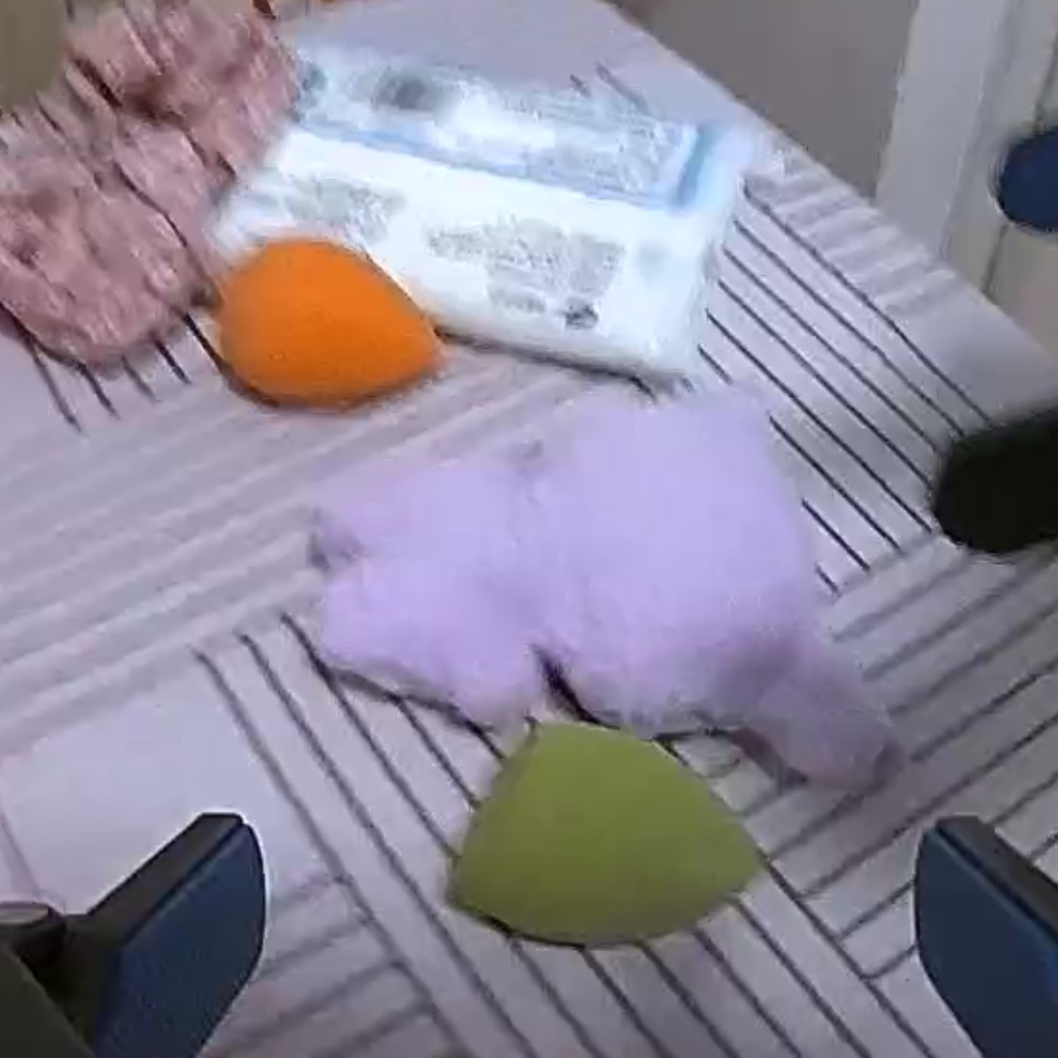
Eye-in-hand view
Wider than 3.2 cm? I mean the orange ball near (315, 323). yes
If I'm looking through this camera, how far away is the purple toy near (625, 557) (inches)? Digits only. 10.9
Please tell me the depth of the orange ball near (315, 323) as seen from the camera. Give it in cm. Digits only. 33.0
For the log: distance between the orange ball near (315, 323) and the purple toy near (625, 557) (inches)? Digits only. 4.0
